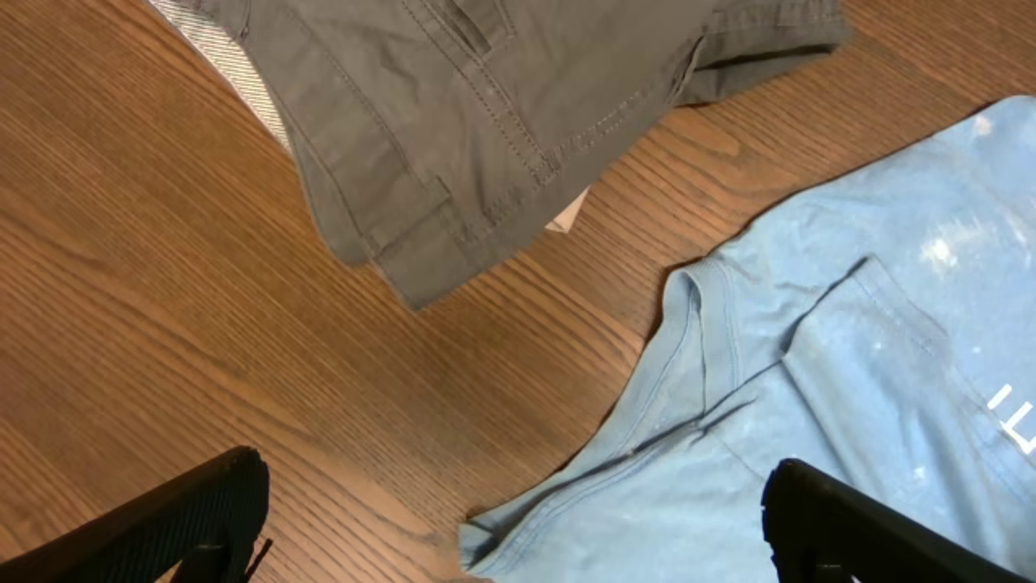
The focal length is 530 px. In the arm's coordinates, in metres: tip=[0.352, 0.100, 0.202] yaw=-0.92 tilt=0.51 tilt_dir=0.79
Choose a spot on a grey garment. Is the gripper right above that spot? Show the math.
Grey garment: at (465, 104)
Spot straight below the gripper: (544, 370)
Error right in the picture ≈ -0.036 m
Error up in the picture ≈ 0.126 m
Picture right, in the arm's axes = (cos(yaw), sin(yaw)) = (cos(-0.92), sin(-0.92)) = (0.606, -0.796)
Picture up, in the arm's axes = (-sin(yaw), cos(yaw)) = (0.796, 0.606)
Move = error right · picture right + error up · picture up = -0.036 · (0.606, -0.796) + 0.126 · (0.796, 0.606) = (0.078, 0.105) m
Goal = tip + move = (0.352, 0.100) + (0.078, 0.105) = (0.430, 0.205) m
Distance to move = √(0.078² + 0.105²) = 0.131 m
Lined up (within 0.02 m)? 0.131 ≥ 0.02, so no
